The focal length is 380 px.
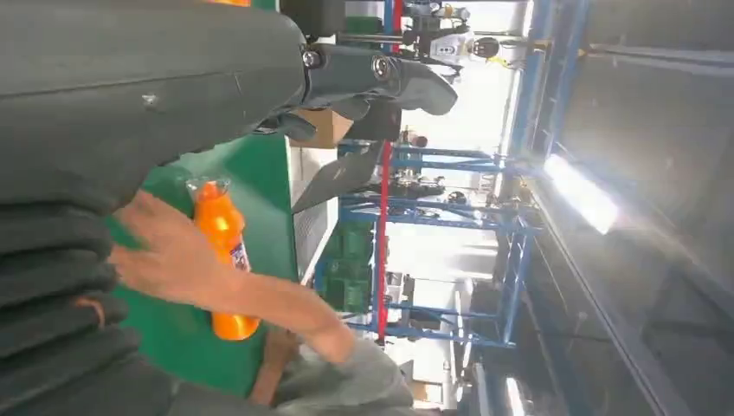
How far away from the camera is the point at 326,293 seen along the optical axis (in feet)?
9.867
